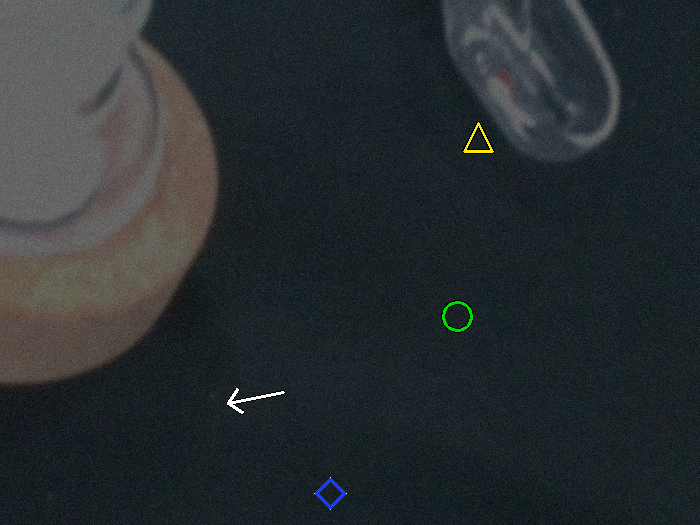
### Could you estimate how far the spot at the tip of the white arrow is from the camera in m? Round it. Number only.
0.26

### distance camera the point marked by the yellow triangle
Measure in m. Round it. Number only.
0.33

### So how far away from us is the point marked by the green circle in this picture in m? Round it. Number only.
0.30

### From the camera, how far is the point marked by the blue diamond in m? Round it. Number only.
0.26

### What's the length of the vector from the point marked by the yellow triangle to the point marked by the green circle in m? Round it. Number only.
0.06

